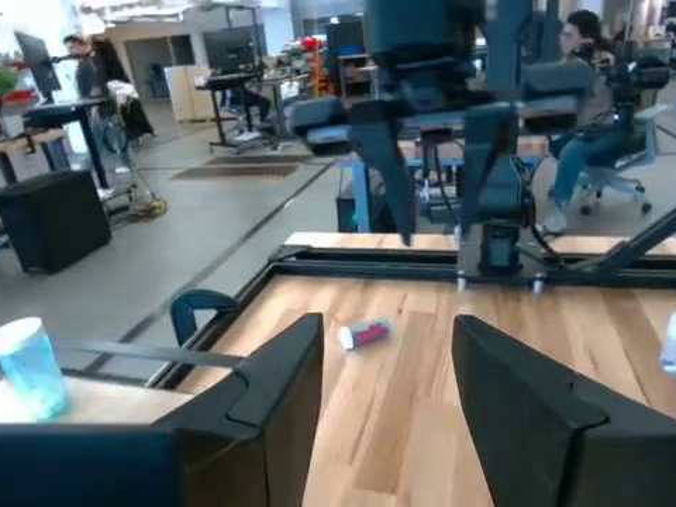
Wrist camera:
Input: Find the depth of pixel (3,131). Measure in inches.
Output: 122 in
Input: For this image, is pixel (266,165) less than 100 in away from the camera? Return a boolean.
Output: false
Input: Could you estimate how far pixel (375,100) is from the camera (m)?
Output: 0.30 m
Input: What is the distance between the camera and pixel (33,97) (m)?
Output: 3.37 m
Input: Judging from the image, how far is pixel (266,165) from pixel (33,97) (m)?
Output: 2.20 m
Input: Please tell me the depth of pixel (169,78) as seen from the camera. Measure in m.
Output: 5.54 m
